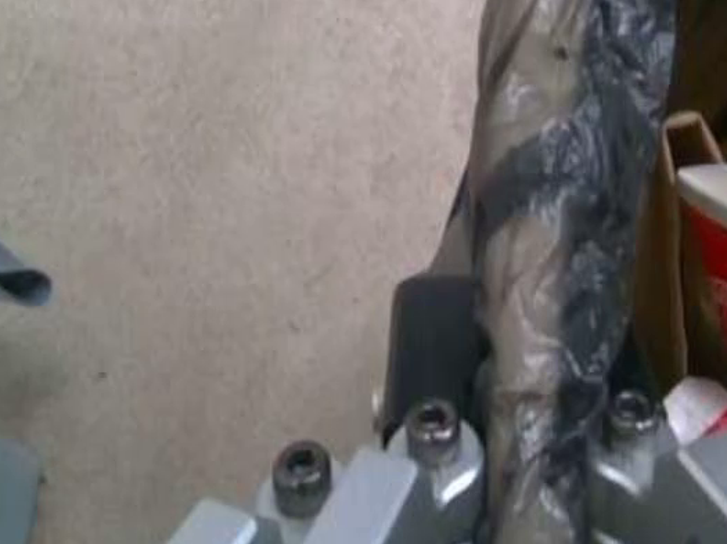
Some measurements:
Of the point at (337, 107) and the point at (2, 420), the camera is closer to the point at (2, 420).
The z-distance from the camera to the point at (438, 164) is fifty-four centimetres.
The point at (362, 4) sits fifty-nine centimetres from the camera.
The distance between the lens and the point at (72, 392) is forty-nine centimetres.
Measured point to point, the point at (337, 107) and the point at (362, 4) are eight centimetres apart.
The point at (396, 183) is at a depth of fifty-four centimetres.
